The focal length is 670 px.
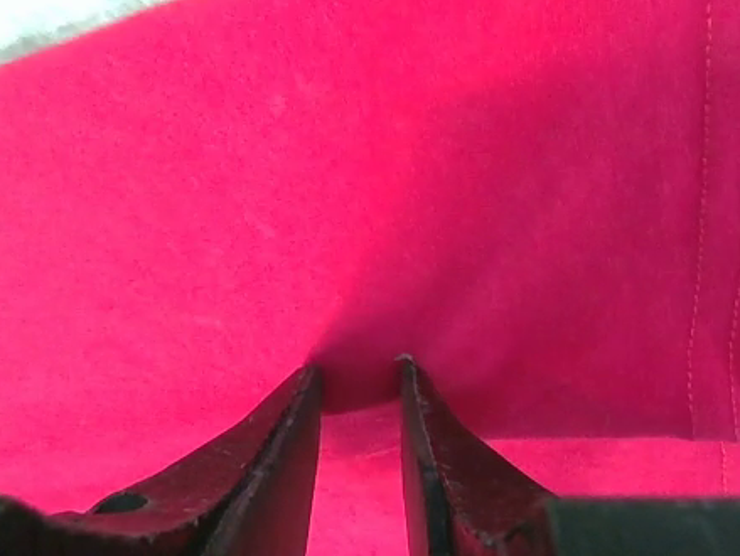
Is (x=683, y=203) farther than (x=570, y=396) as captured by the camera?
No

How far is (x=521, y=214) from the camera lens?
5.20 inches

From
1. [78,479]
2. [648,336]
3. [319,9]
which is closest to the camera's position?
[319,9]

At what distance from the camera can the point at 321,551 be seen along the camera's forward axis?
18.1 centimetres

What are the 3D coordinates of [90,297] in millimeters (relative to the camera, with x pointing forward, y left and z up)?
(149, 63, -4)

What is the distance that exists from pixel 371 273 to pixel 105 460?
0.297 feet

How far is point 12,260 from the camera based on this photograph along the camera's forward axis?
0.480 feet

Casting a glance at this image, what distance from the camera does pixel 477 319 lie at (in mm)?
143

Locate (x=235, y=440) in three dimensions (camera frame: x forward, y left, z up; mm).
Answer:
(100, 21, -25)

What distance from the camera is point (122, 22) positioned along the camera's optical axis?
12.1 cm

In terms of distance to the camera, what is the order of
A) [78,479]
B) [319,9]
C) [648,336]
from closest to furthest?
[319,9] < [648,336] < [78,479]

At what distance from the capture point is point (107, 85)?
126mm

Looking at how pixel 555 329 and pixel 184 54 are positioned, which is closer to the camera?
pixel 184 54

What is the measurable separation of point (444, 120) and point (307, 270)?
0.042 m

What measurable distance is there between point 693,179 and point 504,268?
4.0 cm

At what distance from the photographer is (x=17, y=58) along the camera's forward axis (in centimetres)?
12.6

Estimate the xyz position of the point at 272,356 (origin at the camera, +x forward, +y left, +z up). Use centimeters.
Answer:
(15.2, 2.2, -1.8)

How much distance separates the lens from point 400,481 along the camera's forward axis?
16.8 cm

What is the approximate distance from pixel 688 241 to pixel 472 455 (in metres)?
0.070

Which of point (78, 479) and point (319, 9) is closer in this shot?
point (319, 9)

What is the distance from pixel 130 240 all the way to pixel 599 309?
100mm

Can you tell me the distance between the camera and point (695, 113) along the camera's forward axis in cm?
11.9

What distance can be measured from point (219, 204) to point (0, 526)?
0.105 meters
